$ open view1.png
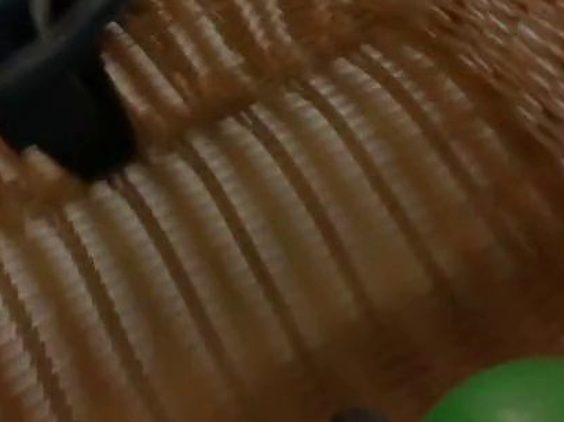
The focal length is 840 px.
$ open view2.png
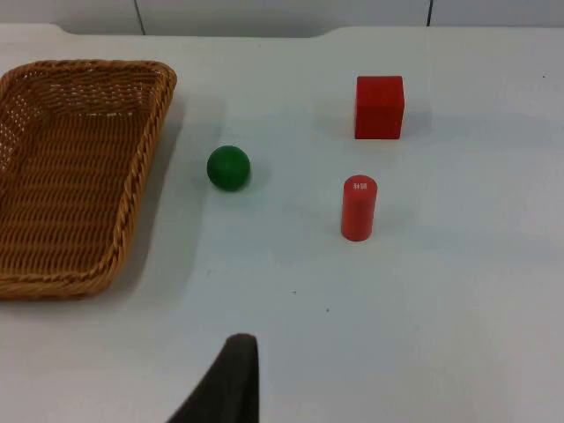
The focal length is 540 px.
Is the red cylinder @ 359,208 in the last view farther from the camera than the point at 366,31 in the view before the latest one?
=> yep
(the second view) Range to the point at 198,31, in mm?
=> 785 mm
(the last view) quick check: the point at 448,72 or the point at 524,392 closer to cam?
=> the point at 524,392
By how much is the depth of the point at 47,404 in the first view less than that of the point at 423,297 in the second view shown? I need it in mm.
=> 176 mm
